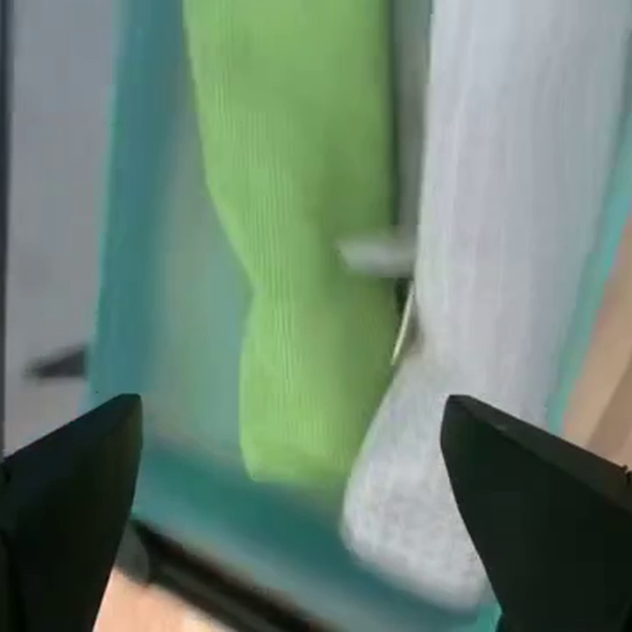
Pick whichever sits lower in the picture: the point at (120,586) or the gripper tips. the point at (120,586)
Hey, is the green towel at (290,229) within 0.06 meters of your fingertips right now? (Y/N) N
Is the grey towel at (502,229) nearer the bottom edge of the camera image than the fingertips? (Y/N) N
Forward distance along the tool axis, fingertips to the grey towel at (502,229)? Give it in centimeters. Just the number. 6.4
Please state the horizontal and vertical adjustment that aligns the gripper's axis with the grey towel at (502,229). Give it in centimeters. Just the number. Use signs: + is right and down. (6.3, -2.5)
